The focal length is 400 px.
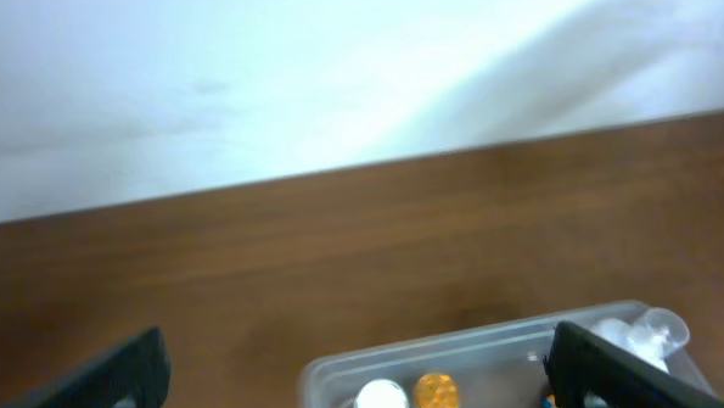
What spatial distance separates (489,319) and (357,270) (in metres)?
0.17

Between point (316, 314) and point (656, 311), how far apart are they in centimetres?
33.1

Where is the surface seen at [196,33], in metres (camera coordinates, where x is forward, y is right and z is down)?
(0.430, -0.180, -0.186)

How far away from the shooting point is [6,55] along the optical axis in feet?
1.36

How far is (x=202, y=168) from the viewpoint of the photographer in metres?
0.57

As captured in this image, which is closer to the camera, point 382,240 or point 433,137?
point 382,240

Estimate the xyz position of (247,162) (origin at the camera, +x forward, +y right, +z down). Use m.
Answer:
(0.578, -0.167, -0.060)

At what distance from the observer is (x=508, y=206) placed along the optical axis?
0.55 m

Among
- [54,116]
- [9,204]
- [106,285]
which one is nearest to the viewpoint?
[54,116]

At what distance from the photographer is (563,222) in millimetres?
533

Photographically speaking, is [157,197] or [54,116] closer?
[54,116]

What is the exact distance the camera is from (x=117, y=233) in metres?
0.56

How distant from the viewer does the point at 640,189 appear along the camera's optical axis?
22.06 inches

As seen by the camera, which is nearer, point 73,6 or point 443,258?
point 73,6

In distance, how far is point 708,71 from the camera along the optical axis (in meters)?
0.59

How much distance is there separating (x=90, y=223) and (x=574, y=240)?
67.9cm

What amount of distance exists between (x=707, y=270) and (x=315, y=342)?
482mm

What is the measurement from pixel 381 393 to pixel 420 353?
0.258ft

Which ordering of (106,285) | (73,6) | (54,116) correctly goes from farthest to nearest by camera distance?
(106,285) > (54,116) > (73,6)

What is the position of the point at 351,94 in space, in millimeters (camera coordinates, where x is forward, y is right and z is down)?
(520, -14, -144)

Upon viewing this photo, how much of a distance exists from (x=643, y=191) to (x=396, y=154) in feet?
1.17

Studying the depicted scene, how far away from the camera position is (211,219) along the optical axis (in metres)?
0.57

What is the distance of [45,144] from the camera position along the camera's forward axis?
0.50m
